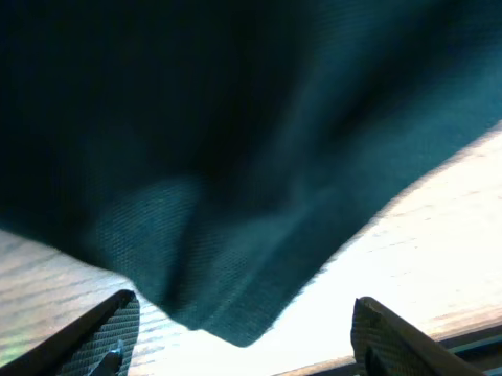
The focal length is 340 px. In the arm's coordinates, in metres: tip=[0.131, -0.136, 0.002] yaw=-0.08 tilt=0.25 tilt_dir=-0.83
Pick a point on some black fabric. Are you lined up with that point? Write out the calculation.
Black fabric: at (185, 137)
Spot straight below the gripper: (239, 286)
Error right in the picture ≈ -0.012 m
Error up in the picture ≈ 0.047 m
Picture right, in the arm's axes = (cos(yaw), sin(yaw)) = (cos(-0.08), sin(-0.08)) = (0.997, -0.080)
Picture up, in the arm's axes = (-sin(yaw), cos(yaw)) = (0.080, 0.997)
Move = error right × picture right + error up × picture up = -0.012 × (0.997, -0.080) + 0.047 × (0.080, 0.997) = (-0.008, 0.048) m
New position = tip + move = (0.131, -0.136) + (-0.008, 0.048) = (0.123, -0.088) m
Distance to move = √((-0.008)² + 0.048²) = 0.049 m
Lined up (within 0.02 m)? 0.049 ≥ 0.02, so no
